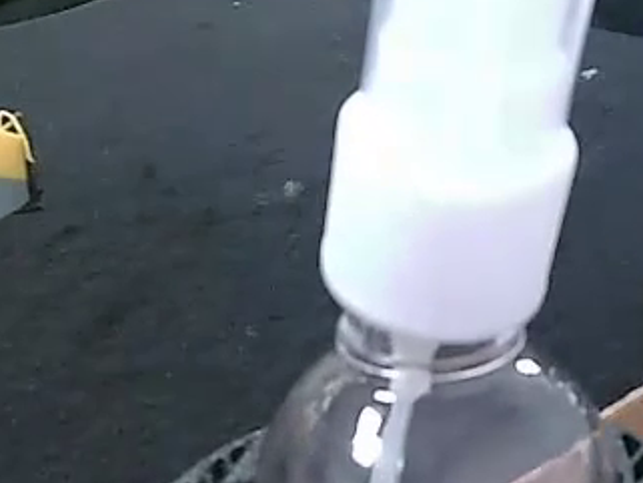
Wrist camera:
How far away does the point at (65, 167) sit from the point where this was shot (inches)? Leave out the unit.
15.0

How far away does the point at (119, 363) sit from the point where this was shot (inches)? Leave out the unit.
10.7

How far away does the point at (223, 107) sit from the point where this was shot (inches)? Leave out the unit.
16.1

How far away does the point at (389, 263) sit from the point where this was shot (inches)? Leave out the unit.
3.4

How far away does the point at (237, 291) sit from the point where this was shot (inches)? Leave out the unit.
11.6

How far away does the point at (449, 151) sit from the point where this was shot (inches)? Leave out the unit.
3.2

